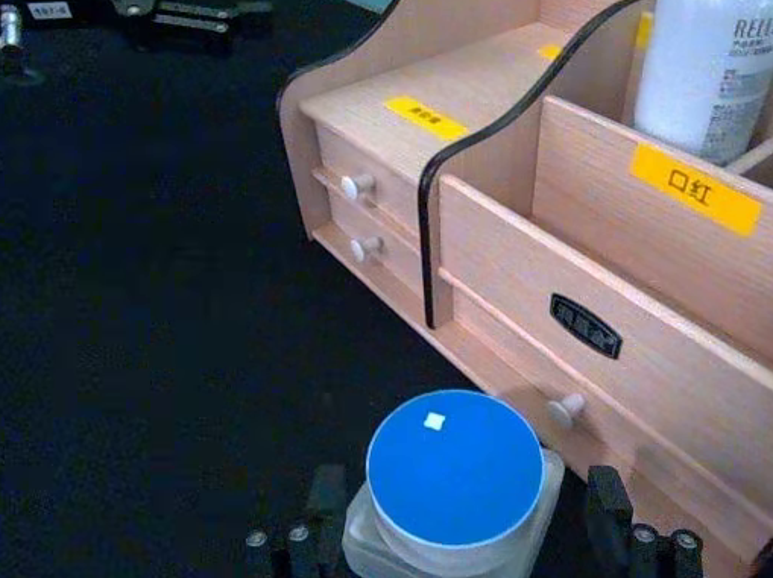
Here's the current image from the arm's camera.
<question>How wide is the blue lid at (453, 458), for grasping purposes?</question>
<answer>2.0 in.</answer>
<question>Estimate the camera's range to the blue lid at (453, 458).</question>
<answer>7.1 in.</answer>
